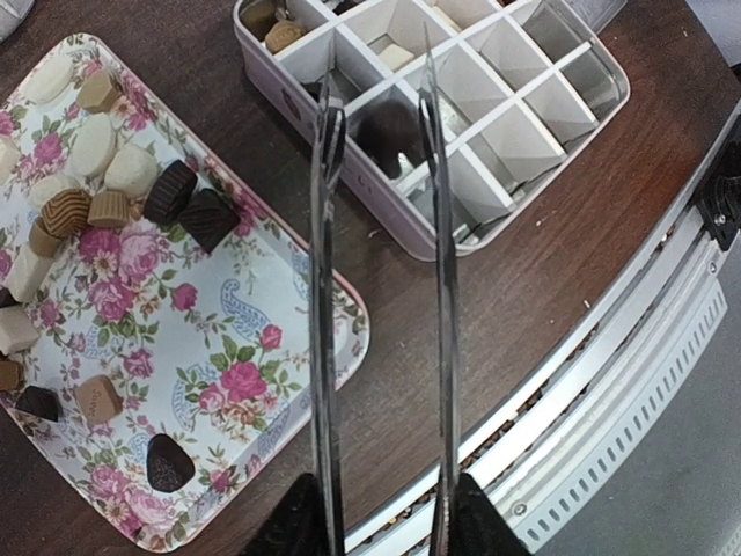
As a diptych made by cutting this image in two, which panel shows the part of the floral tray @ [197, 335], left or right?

left

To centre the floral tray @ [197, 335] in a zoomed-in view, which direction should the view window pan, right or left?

left

